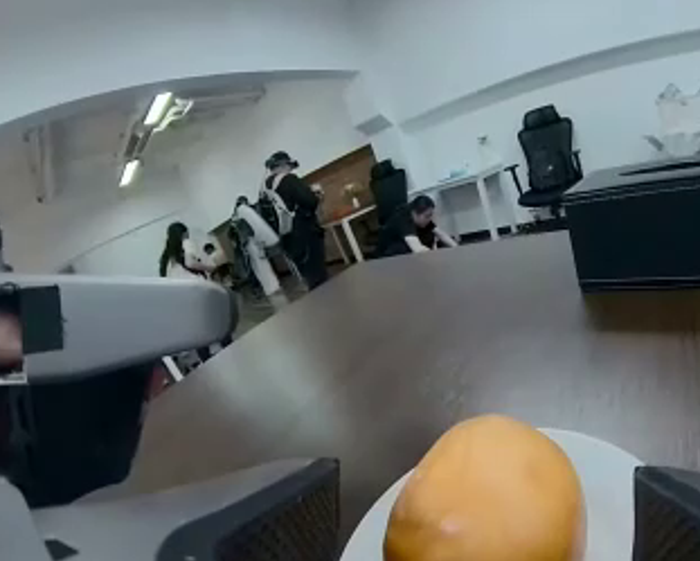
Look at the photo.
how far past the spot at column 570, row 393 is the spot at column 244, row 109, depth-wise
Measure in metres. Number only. 5.55
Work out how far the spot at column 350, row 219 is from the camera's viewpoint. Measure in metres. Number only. 4.72
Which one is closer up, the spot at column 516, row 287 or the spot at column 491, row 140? spot at column 516, row 287
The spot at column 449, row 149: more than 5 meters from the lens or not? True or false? False.
